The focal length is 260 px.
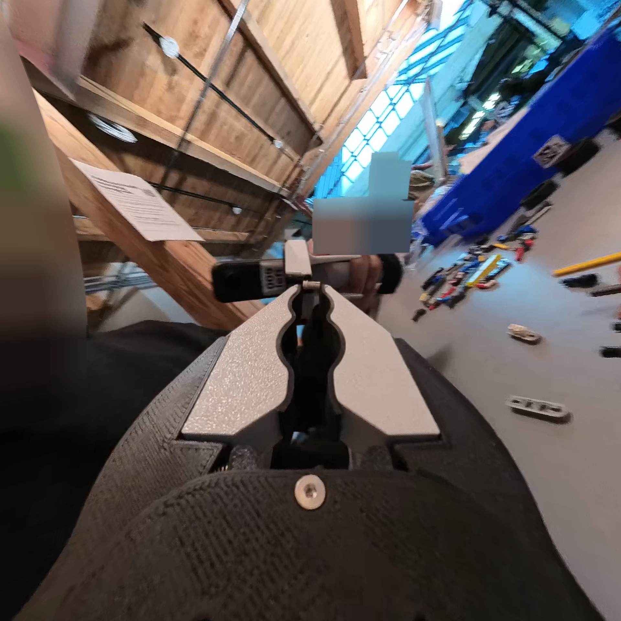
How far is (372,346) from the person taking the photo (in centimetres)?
9.0

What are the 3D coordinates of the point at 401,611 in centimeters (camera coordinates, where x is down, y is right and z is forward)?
(4.3, 1.3, 3.7)

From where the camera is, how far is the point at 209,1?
2.26 meters

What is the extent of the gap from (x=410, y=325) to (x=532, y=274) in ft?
0.67

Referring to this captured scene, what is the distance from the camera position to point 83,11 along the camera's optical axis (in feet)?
3.63

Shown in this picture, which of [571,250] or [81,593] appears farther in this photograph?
[571,250]

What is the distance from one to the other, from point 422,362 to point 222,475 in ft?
0.21

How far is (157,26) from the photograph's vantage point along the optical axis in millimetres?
2126

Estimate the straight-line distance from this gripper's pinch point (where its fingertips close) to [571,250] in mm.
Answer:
237

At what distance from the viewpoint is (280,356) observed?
0.281 feet

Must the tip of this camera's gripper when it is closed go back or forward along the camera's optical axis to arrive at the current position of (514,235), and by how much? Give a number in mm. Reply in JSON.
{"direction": "forward", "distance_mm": 187}

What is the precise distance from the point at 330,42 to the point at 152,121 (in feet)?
9.61

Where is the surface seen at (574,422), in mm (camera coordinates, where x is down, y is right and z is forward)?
(51, 120, 118)

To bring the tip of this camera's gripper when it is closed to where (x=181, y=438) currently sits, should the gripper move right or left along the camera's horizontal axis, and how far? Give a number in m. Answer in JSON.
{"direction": "left", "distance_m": 0.031}

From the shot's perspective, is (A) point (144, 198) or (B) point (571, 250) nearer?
(B) point (571, 250)

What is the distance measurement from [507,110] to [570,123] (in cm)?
426.5

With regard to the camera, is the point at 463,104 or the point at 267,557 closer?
the point at 267,557

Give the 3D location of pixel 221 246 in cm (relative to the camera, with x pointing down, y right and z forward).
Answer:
(-121.8, -170.8, 499.4)

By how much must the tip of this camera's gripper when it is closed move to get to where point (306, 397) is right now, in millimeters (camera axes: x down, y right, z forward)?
(155, -7, 270)

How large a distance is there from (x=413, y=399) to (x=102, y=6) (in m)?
3.14

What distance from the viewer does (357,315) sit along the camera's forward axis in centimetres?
10.6

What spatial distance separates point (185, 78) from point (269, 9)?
1175 millimetres

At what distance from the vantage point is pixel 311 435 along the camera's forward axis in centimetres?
38.5

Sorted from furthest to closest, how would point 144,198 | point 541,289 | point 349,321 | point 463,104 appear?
point 463,104 > point 144,198 > point 541,289 > point 349,321

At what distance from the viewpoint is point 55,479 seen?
0.638 feet

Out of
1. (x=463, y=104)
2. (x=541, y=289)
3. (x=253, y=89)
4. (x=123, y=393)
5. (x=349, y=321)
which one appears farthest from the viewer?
(x=463, y=104)

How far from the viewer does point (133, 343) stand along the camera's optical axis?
13.56 inches
